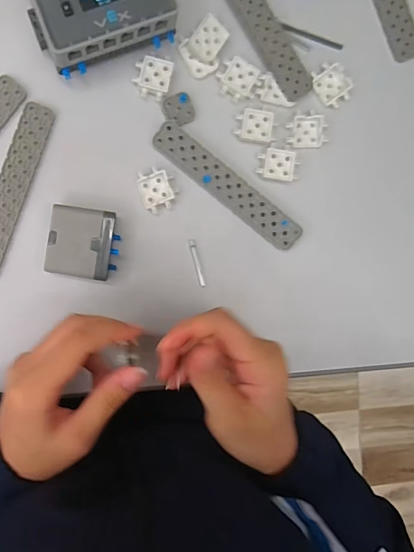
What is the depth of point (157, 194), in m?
0.340
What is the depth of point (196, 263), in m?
0.349
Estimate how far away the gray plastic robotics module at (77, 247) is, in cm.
33.5
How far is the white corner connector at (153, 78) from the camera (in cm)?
33.9
